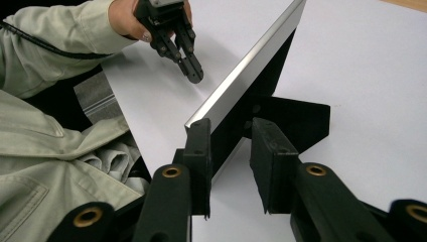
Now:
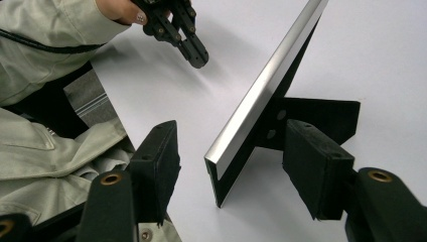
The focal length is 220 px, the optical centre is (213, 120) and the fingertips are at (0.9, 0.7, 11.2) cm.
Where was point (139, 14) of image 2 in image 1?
[145, 33]
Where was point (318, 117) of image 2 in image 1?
[291, 116]
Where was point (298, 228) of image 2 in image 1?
[264, 219]
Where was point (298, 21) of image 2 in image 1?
[272, 27]
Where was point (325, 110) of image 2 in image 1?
[299, 110]
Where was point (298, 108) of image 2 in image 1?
[272, 106]
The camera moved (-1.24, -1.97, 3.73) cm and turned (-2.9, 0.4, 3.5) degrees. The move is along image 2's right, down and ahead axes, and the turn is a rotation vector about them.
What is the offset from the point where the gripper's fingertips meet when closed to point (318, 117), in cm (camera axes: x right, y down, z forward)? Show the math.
Match in image 1: (291, 116)
Lens distortion: small
Without the rotation = (291, 116) rotated by (2.9, -0.4, -3.5) degrees = (289, 100)
Shift in x = 289 - 318 = -29 px
Pixels from centre = 289 - 213 = 76 px
Depth = (focal length * move right - pixels from centre * move ahead) / shift = (220 * (-1.24) - 76 * 3.73) / (-29) = (-272.8 - 283.48) / (-29) = -556.28 / (-29) = 19.2 cm
Right of the camera = (x - centre x) * depth / focal length = (318 - 213) * 19.2 / 220 = 9.2 cm
Down from the camera = (y - centre y) * depth / focal length = (117 - 120) * 19.2 / 220 = -0.3 cm
From the fingertips = (right, down, depth) - fingertips = (9.2, -0.3, 19.2) - (0.9, 0.7, 11.2) = (8.3, -1.0, 8.0) cm
Between the fingers? no
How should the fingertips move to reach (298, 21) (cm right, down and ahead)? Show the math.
Match in image 1: (272, 27)
Lens distortion: small
Without the rotation = (272, 27) rotated by (2.9, -0.4, -3.5) degrees = (265, 10)
Shift in x = 265 - 298 = -33 px
Pixels from centre = 265 - 213 = 52 px
Depth = (focal length * move right - pixels from centre * move ahead) / shift = (220 * (-1.24) - 52 * 3.73) / (-33) = (-272.8 - 193.96) / (-33) = -466.76 / (-33) = 14.1 cm
Right of the camera: about 5.6 cm
Down from the camera: about -6.5 cm
From the fingertips = (right, down, depth) - fingertips = (5.6, -6.5, 14.1) - (0.9, 0.7, 11.2) = (4.7, -7.2, 2.9) cm
Between the fingers? no
